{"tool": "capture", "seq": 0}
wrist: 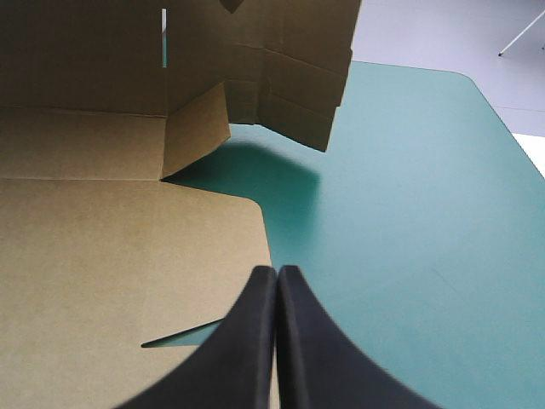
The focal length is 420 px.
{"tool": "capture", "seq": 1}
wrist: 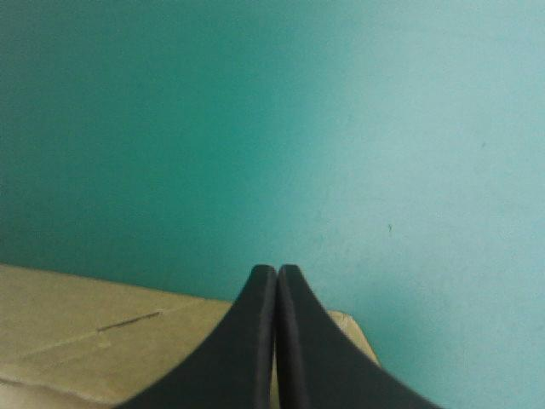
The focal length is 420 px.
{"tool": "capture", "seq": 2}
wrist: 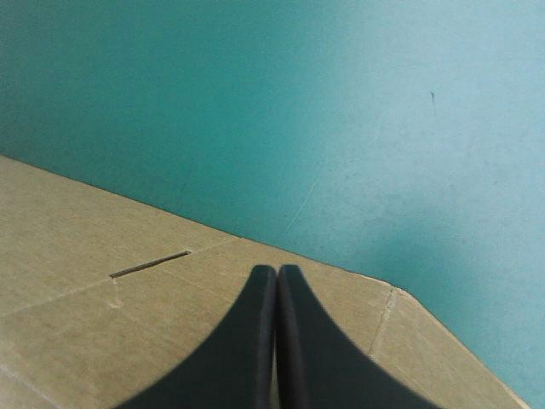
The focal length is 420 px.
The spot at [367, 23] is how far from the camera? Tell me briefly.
Estimated at 25.9 centimeters.

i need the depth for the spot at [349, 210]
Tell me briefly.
Estimated at 25.6 centimeters.

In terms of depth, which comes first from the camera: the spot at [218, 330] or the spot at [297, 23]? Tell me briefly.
the spot at [218, 330]

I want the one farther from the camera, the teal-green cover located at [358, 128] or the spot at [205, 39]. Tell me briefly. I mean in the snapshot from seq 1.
Probably the spot at [205, 39].

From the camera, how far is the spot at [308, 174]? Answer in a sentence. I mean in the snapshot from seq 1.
Its depth is about 31.5 centimeters.

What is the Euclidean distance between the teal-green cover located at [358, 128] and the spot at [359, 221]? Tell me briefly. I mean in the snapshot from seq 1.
About 7.0 centimeters apart.

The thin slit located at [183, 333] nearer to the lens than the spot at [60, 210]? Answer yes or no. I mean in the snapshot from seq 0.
yes

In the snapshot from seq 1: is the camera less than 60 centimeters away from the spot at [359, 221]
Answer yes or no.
yes

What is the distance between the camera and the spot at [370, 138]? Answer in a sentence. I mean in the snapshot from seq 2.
It's roughly 25.4 centimeters from the lens.

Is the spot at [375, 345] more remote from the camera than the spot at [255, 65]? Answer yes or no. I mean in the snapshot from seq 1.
no

